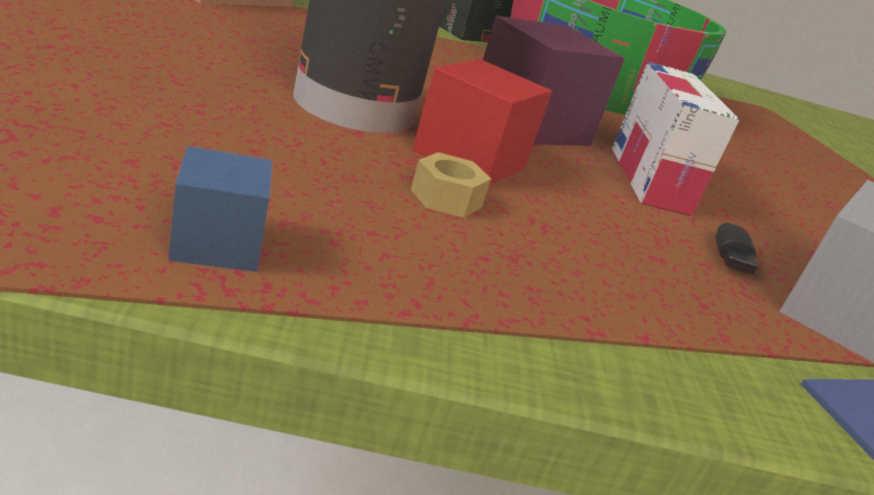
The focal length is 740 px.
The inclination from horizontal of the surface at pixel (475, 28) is 90 degrees.
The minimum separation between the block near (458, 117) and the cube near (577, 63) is 2.7 cm.
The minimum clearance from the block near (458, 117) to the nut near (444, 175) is 1.2 cm.
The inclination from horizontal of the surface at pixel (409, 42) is 90 degrees.
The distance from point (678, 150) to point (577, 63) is 6.9 cm.
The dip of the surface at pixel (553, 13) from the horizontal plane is 88 degrees.
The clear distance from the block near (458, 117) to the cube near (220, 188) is 10.7 cm.
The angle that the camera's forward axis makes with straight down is 61 degrees.
